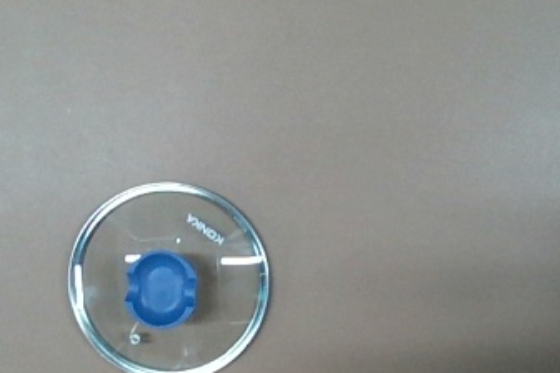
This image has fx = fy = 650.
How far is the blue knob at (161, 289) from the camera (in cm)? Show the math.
Physical size ≈ 6.2 cm
Edge pixels: (158, 328), (165, 250)
Size in pixels = sqrt((165 - 158)^2 + (328 - 250)^2) = 78 px
Distance = focal length * physical size / size in pixels = 650 * 6.2 / 78 = 51.7 cm
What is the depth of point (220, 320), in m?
0.56
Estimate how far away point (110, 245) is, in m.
0.56
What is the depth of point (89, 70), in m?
0.54
